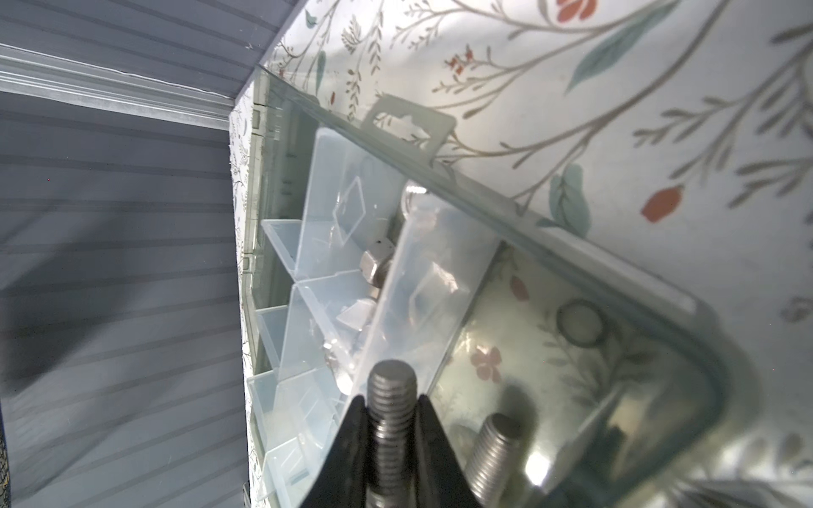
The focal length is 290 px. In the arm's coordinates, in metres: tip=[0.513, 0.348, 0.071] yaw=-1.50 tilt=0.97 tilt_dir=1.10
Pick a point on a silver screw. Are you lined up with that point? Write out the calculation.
Silver screw: pixel (489, 468)
Spot straight below the gripper: (483, 364)
Error right in the picture ≈ 0.014 m
Error up in the picture ≈ -0.030 m
Picture right, in the arm's axes = (cos(yaw), sin(yaw)) = (cos(-1.50), sin(-1.50)) = (0.071, -0.997)
Picture up, in the arm's axes = (-sin(yaw), cos(yaw)) = (0.997, 0.071)
Move = error right × picture right + error up × picture up = 0.014 × (0.071, -0.997) + (-0.030) × (0.997, 0.071) = (-0.029, -0.016) m
New position = tip + move = (0.513, 0.348) + (-0.029, -0.016) = (0.484, 0.332) m
Distance to move = √((-0.029)² + (-0.016)²) = 0.033 m
Lined up (within 0.02 m)? 0.033 ≥ 0.02, so no
